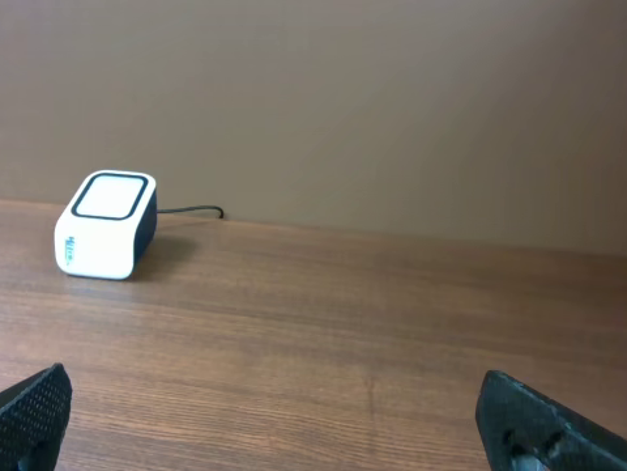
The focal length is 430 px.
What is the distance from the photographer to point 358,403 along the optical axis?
0.340m

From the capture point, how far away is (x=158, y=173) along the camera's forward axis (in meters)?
0.608

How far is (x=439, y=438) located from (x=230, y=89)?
1.522ft

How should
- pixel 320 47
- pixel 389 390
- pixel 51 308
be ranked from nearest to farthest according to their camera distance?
pixel 389 390
pixel 51 308
pixel 320 47

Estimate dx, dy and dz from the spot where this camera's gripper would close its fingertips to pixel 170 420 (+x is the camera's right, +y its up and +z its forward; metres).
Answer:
(-0.095, -0.100, 0.205)

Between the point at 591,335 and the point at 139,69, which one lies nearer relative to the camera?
the point at 591,335

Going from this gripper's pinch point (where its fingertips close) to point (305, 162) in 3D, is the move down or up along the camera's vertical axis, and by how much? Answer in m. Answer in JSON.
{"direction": "up", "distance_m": 0.137}

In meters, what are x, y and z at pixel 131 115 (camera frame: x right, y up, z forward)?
(-0.255, 0.167, 0.570)

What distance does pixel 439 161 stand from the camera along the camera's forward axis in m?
0.603

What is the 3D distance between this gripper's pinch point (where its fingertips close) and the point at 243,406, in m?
0.251

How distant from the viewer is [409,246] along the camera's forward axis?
2.027 feet

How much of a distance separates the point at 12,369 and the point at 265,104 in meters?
0.417

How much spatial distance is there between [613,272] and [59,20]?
0.812 metres

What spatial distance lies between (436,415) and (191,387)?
19.4cm

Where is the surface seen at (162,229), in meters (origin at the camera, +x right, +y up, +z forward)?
(-0.213, 0.008, 0.581)

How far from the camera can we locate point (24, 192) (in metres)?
0.619

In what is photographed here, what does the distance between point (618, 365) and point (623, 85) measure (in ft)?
1.153

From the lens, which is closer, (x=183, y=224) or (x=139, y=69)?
(x=139, y=69)

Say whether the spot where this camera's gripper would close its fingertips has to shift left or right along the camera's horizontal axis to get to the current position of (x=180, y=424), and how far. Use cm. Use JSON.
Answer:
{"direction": "left", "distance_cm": 8.7}

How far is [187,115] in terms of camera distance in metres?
0.571

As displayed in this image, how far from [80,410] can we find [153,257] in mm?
238

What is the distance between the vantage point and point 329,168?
0.605m

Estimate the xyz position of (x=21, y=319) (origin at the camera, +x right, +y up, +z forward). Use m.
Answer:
(-0.276, -0.080, 0.375)

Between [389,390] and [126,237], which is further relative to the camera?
[126,237]

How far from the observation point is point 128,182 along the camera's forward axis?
49.5 centimetres

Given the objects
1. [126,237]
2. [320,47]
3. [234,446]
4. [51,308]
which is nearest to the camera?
[234,446]

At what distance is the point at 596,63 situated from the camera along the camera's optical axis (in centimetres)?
54.9
